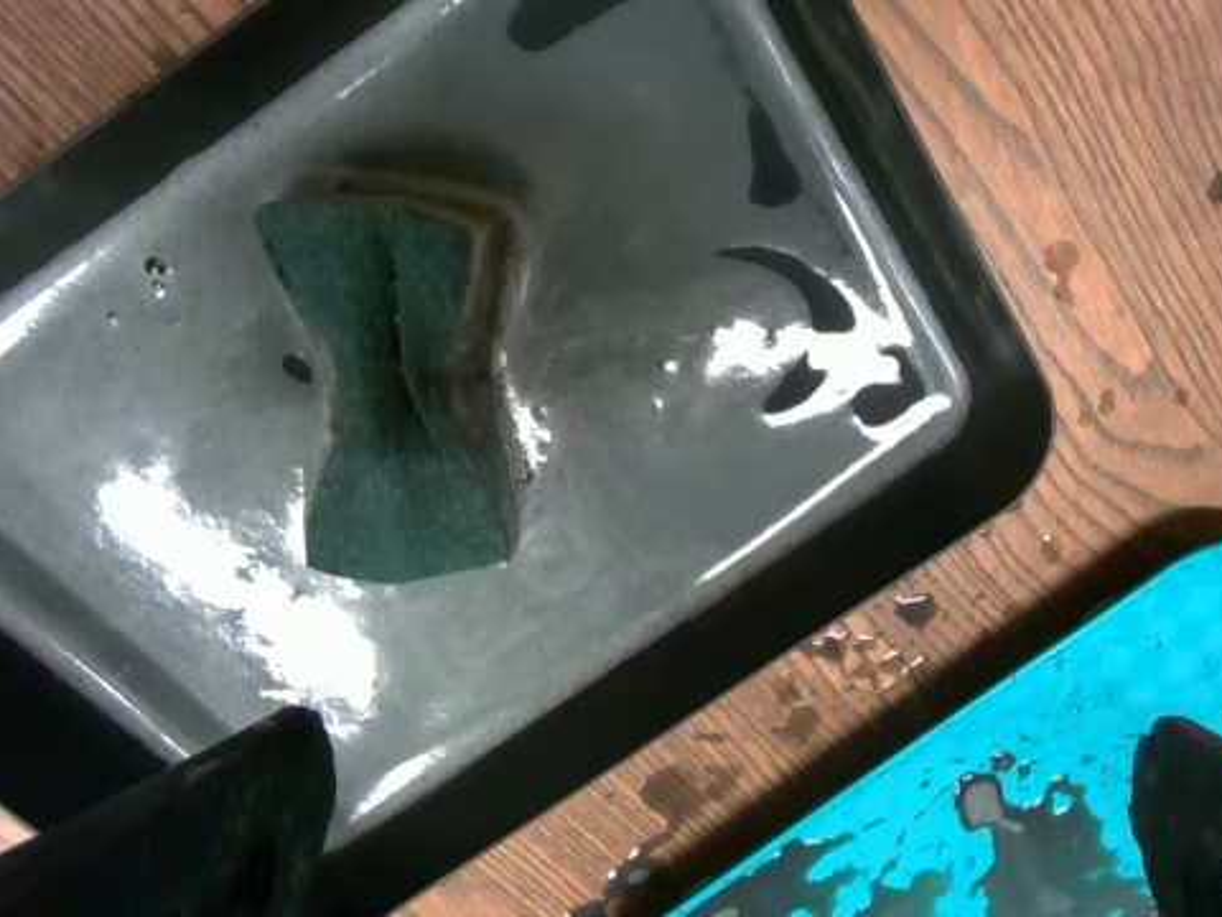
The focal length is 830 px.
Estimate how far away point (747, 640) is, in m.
0.235
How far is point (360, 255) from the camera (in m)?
0.177
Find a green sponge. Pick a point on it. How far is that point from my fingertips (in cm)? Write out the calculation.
Where the fingertips would meet: pixel (724, 754), depth ≈ 9.5 cm
Green sponge: pixel (378, 263), depth ≈ 17.8 cm
Ahead = object depth - fingertip depth = 17.8 - 9.5 = 8.3 cm
Right of the fingertips ≈ -7.6 cm
Down from the fingertips ≈ -7.6 cm
Total distance = sqrt(ahead^2 + right^2 + down^2) = sqrt(8.3^2 + (-7.6)^2 + (-7.6)^2) = 13.6 cm
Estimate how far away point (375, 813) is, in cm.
25.6
